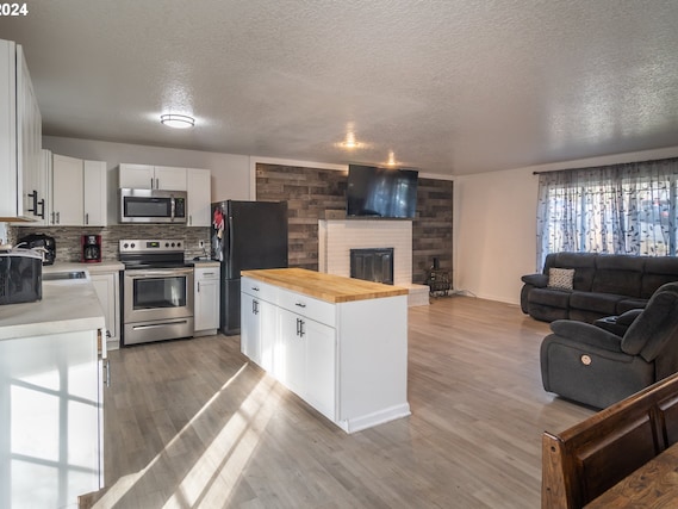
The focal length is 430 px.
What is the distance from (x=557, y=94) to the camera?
332 centimetres

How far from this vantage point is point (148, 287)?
503 centimetres

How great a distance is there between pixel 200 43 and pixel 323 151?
3.52 m

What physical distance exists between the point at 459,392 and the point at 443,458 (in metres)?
1.06

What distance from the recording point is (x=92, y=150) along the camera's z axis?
17.4 ft

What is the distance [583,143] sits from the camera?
5.21m

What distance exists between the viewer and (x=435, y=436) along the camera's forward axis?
2.75 m

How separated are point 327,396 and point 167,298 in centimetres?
300

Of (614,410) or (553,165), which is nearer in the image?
(614,410)

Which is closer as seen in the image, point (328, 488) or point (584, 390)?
point (328, 488)

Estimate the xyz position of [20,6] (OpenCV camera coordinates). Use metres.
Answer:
(-1.53, -1.19, 2.12)

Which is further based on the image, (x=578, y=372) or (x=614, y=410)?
(x=578, y=372)

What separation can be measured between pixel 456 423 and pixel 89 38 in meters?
3.29

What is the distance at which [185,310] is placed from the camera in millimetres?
5231

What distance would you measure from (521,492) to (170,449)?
79.3 inches

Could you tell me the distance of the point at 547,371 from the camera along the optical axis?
3.38 m

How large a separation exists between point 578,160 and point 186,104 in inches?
223

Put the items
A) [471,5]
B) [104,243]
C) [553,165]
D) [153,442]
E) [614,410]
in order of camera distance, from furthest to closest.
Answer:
[553,165], [104,243], [153,442], [471,5], [614,410]

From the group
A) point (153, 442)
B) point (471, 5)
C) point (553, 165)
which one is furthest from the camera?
point (553, 165)

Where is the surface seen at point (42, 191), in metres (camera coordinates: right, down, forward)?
(-2.42, -0.52, 3.59)

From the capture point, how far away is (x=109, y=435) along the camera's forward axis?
2846mm

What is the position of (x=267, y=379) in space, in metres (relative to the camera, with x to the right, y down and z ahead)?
(-0.63, 1.12, 3.85)

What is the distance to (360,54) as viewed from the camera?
260 centimetres
